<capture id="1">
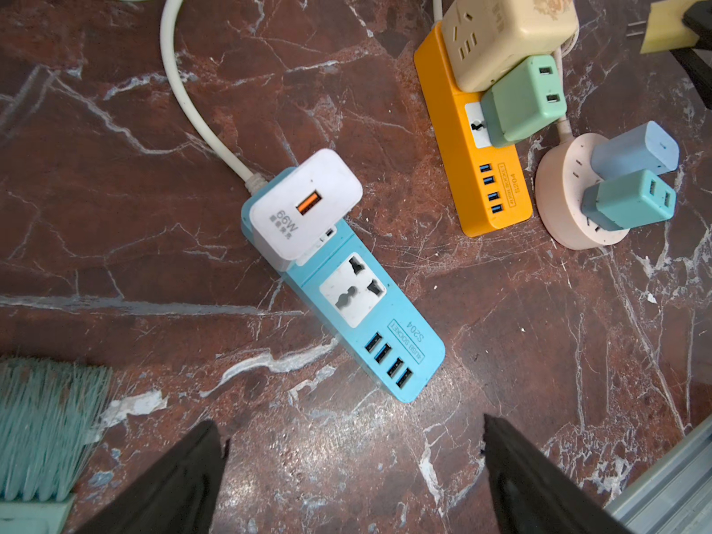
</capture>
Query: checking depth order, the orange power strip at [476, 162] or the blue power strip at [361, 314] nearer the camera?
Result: the blue power strip
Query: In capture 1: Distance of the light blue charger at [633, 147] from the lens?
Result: about 25.1 centimeters
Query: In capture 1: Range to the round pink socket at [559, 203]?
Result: about 27.2 centimeters
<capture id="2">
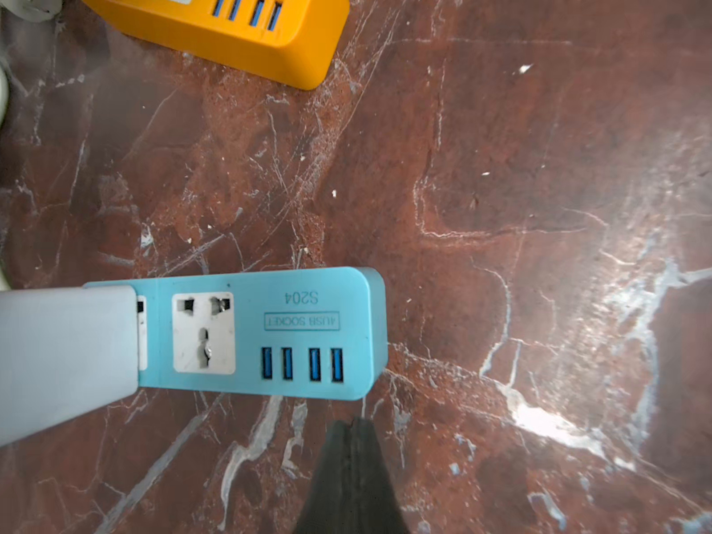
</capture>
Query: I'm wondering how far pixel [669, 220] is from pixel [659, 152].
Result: about 2.5 centimeters
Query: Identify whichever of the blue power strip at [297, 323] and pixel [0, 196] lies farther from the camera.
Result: pixel [0, 196]
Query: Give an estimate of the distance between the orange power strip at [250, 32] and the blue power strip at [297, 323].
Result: about 12.2 centimeters
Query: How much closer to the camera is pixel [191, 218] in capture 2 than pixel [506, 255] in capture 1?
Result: 10.1 centimeters
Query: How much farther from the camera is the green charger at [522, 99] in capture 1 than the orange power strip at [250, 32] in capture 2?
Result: 7.5 centimeters
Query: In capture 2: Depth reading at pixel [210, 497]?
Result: about 16.6 centimeters
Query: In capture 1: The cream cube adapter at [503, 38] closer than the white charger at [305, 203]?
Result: no
